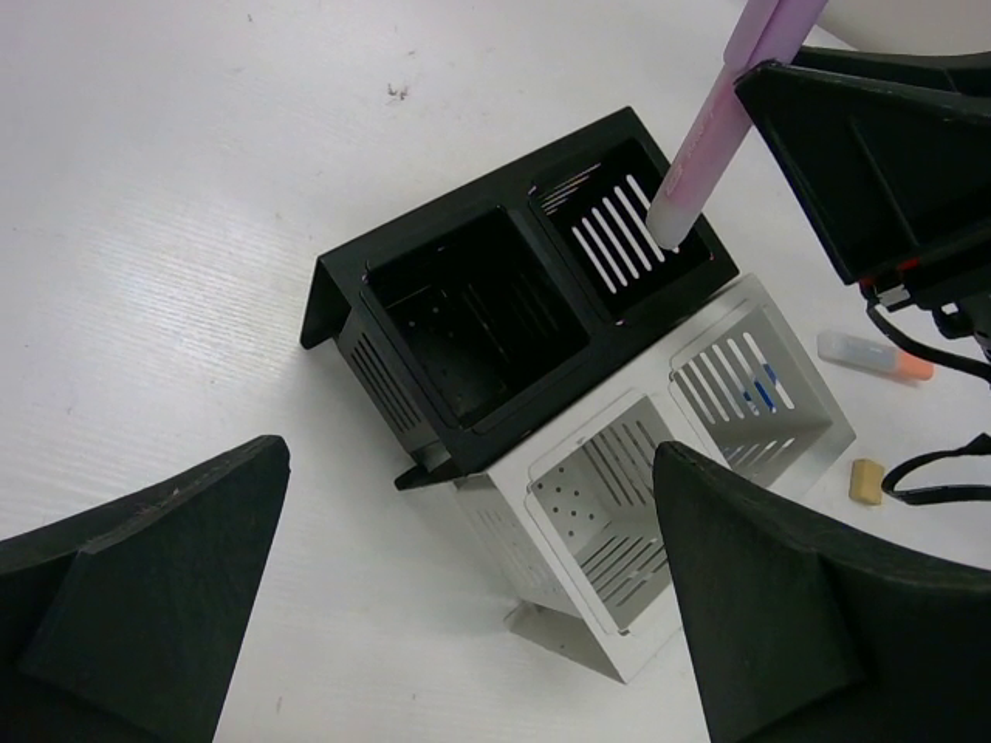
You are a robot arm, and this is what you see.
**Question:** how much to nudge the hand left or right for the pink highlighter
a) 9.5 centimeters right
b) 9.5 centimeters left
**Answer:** a

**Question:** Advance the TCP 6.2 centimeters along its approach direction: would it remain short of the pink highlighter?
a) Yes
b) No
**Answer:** a

